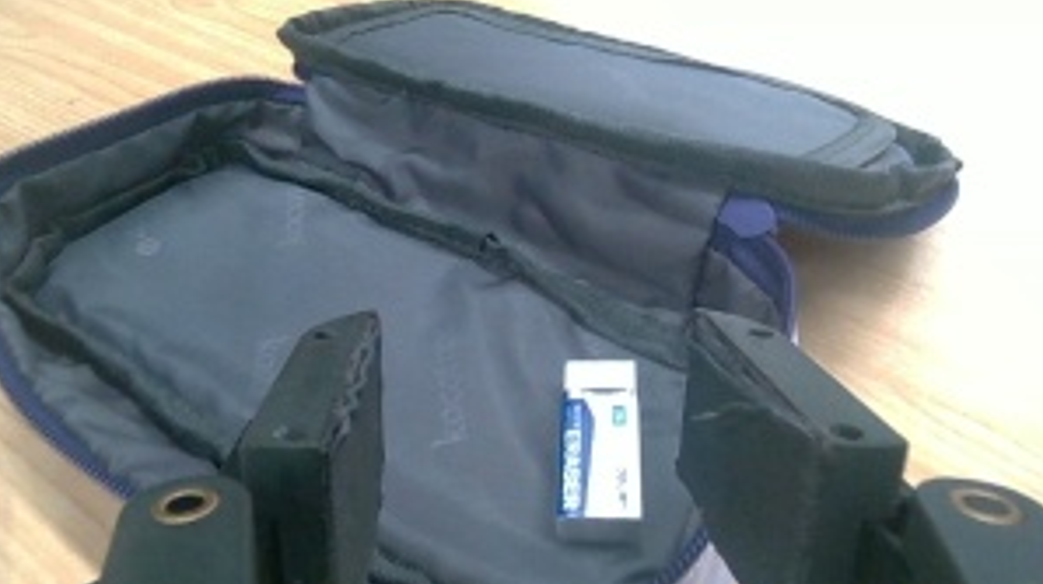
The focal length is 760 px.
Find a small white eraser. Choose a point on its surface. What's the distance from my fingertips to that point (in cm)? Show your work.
Where the fingertips would meet: at (531, 372), depth ≈ 11.2 cm
Small white eraser: at (600, 438), depth ≈ 17.0 cm
Ahead = object depth - fingertip depth = 17.0 - 11.2 = 5.8 cm
Right of the fingertips ≈ 2.0 cm
Down from the fingertips ≈ 1.8 cm
Distance = √(ahead² + right² + down²) = √(5.8² + 2.0² + 1.8²) = 6.4 cm
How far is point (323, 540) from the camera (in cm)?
7.3
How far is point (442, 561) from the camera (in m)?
0.160
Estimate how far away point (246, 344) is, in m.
0.211
